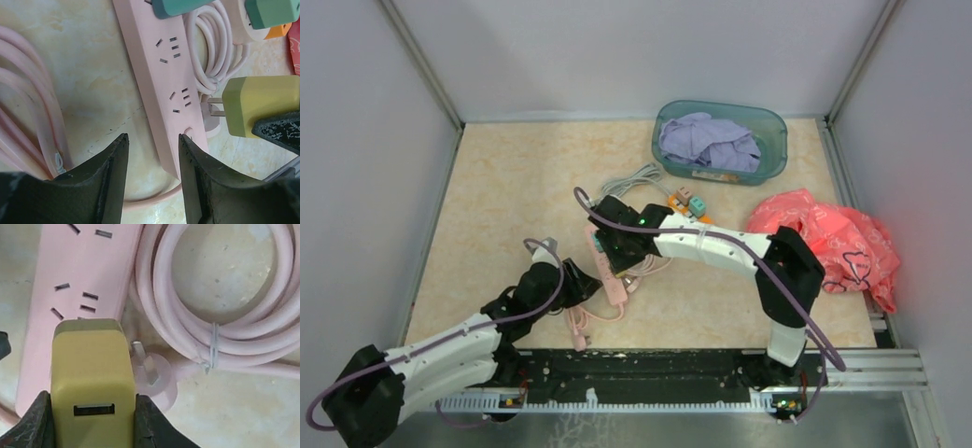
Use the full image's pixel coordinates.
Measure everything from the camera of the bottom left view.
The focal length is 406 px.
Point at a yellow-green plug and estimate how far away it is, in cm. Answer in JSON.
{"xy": [92, 367], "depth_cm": 12.3}
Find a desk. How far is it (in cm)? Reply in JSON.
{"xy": [277, 425], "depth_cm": 24.2}
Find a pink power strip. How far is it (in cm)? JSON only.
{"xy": [91, 256], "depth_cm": 18.2}
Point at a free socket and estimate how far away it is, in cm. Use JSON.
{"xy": [76, 299], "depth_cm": 19.1}
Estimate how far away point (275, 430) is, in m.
0.243
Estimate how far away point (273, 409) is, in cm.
23.8
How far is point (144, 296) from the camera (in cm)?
19.3
